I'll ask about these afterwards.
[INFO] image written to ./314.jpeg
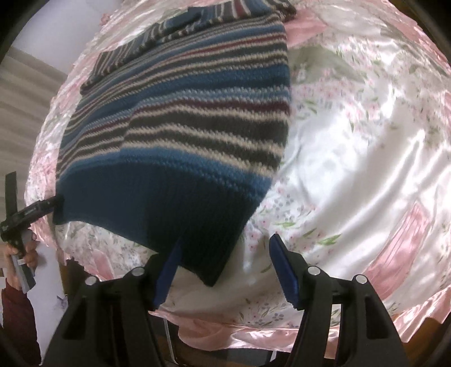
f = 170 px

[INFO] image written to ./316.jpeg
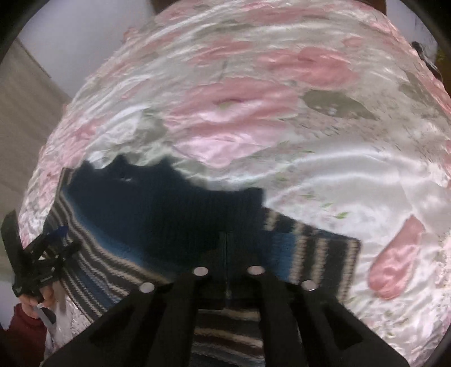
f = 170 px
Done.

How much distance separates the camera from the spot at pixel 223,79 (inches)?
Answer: Approximately 11.0 inches
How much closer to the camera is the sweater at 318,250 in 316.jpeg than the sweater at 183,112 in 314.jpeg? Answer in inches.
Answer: 1.3 inches
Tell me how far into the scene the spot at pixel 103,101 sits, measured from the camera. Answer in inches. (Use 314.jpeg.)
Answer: Approximately 9.4 inches
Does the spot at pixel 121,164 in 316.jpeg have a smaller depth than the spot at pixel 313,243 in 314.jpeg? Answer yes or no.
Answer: No
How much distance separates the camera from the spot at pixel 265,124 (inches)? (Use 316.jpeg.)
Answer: Approximately 8.4 inches
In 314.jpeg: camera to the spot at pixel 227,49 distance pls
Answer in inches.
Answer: Approximately 6.3 inches
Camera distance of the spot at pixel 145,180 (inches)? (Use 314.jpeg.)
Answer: Approximately 6.5 inches
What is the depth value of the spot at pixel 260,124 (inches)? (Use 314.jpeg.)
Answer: Approximately 5.2 inches
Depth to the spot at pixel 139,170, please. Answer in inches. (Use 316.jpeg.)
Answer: Approximately 9.8 inches
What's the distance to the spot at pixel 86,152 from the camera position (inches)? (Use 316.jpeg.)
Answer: Approximately 12.5 inches
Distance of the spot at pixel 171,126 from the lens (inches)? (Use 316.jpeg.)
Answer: Approximately 10.5 inches
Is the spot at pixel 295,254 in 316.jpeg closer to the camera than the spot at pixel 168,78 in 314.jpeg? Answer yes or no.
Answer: Yes
